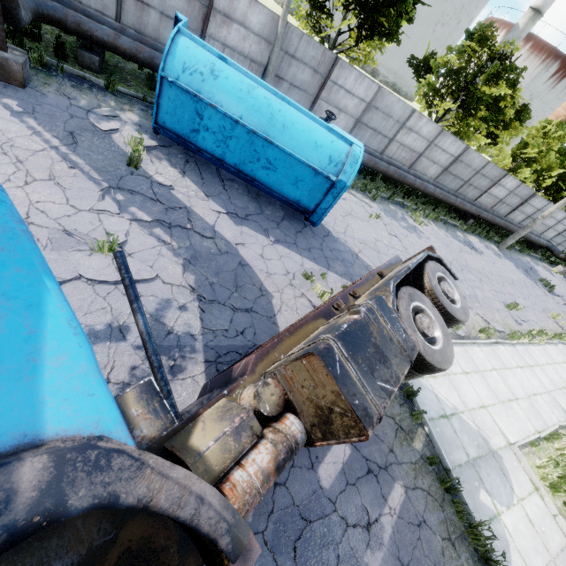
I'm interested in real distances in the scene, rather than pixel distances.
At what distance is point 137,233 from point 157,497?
576 centimetres

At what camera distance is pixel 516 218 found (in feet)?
90.5

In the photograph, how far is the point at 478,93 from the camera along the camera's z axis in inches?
683

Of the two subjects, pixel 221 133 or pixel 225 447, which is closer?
pixel 225 447

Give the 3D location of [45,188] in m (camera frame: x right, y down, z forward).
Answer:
(-4.76, -1.89, 5.67)

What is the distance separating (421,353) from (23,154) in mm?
8371

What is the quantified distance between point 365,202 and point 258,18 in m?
8.77

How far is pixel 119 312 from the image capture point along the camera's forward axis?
15.9 feet

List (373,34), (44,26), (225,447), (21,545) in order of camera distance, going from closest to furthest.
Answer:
(21,545)
(225,447)
(44,26)
(373,34)

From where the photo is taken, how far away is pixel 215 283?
6250 mm

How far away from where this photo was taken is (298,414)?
105 inches

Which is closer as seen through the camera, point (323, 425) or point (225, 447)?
point (225, 447)

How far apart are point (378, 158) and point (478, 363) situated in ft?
37.8

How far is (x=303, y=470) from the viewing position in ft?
15.4

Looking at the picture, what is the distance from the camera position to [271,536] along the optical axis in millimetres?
3947

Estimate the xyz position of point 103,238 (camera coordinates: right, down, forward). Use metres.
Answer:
(-3.33, -0.83, 5.27)

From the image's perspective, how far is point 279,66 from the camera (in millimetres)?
12938

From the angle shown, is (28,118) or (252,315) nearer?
(252,315)

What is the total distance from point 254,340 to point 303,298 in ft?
6.72

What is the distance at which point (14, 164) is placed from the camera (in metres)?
5.66

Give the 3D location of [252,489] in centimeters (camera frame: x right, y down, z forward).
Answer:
(-22, 147, 201)

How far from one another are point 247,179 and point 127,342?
19.5ft

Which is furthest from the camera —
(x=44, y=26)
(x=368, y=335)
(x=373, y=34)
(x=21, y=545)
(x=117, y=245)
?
(x=373, y=34)
